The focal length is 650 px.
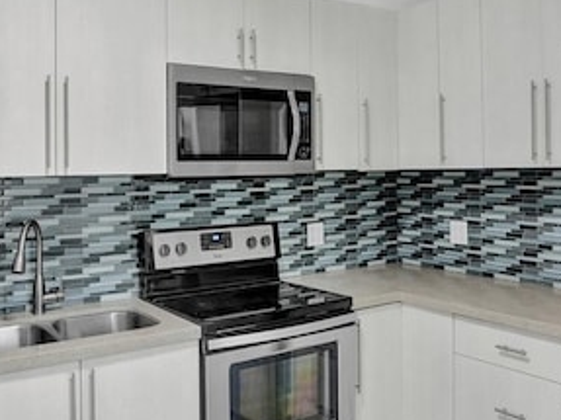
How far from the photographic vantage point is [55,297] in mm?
2467

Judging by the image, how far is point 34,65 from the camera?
7.02 ft

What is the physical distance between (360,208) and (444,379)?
3.50ft

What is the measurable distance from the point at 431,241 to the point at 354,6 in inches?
51.1

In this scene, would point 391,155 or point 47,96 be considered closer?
point 47,96

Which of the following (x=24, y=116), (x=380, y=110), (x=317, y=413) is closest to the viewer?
(x=24, y=116)

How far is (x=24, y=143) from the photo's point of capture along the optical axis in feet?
7.01

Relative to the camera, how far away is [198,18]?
8.18ft

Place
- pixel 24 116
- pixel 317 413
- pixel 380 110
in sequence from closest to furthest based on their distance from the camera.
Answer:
pixel 24 116 < pixel 317 413 < pixel 380 110

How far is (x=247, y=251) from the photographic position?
9.74 ft

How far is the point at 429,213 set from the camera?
11.5 ft

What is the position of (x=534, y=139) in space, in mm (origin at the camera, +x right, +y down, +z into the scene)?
(1014, -289, 2638)

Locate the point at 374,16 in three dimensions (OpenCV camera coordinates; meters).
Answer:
(0.44, -0.93, 3.07)

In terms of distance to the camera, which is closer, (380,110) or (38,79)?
(38,79)

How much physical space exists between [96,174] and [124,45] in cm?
48

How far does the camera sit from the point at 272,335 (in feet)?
7.84

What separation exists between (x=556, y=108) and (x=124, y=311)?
6.02ft

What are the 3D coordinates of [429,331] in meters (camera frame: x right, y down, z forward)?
(0.61, 0.49, 2.75)

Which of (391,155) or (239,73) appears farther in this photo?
(391,155)

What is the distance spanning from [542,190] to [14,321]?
2266 mm

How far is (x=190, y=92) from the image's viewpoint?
2483 mm

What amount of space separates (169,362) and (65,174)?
722 millimetres

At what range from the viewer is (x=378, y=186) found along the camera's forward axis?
3.55 meters
